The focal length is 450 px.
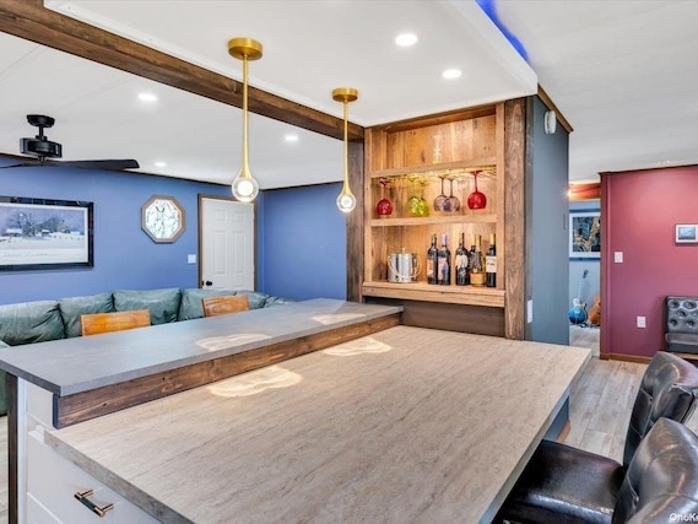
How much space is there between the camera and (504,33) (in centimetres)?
194

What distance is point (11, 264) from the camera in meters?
4.42

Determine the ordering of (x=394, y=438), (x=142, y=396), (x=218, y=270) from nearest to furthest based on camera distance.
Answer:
(x=394, y=438) → (x=142, y=396) → (x=218, y=270)

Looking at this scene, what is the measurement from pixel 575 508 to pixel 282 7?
6.03ft

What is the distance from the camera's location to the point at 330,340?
2220mm

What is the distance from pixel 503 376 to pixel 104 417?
1.38 meters

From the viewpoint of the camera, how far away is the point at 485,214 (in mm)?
2652

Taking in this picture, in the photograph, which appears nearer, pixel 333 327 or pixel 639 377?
pixel 333 327

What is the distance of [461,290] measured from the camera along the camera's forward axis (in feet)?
8.40

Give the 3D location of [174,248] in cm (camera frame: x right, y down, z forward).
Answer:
(-231, -18, 597)

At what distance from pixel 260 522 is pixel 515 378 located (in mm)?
1191

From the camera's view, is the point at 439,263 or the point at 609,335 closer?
the point at 439,263

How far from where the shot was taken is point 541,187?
2686 mm

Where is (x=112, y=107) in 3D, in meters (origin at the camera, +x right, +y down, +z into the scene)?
(-1.50, -0.98, 2.84)

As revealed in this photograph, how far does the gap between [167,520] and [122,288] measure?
5.13m

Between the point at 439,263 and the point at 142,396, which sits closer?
the point at 142,396

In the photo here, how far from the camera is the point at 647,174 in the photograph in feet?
16.8

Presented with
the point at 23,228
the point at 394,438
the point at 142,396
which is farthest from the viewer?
the point at 23,228

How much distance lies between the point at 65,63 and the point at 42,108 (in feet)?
2.93

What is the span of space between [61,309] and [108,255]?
937 mm

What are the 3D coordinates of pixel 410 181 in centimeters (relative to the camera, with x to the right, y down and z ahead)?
(40, -53, 296)

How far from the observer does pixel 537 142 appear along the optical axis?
2.59 m

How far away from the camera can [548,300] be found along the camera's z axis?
294 cm
